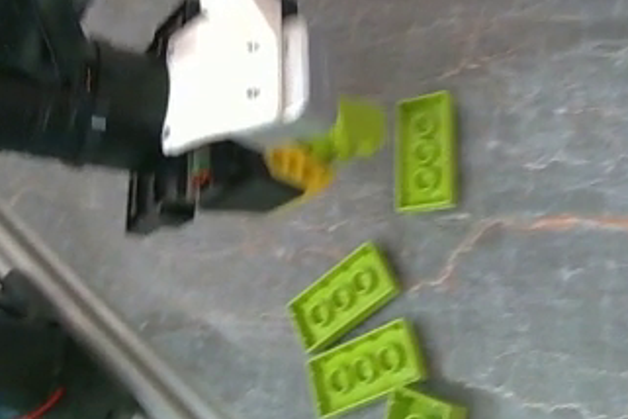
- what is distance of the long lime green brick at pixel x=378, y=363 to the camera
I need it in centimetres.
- I'd estimate 39.0 centimetres.
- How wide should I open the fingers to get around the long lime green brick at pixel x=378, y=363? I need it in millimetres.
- roughly 30 millimetres
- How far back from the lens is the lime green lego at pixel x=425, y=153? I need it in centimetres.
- It's about 41.9 centimetres away.
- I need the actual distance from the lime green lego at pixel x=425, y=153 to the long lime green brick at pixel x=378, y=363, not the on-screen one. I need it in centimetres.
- It's about 11.3 centimetres.
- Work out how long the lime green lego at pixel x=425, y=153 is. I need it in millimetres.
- It's about 66 millimetres long.
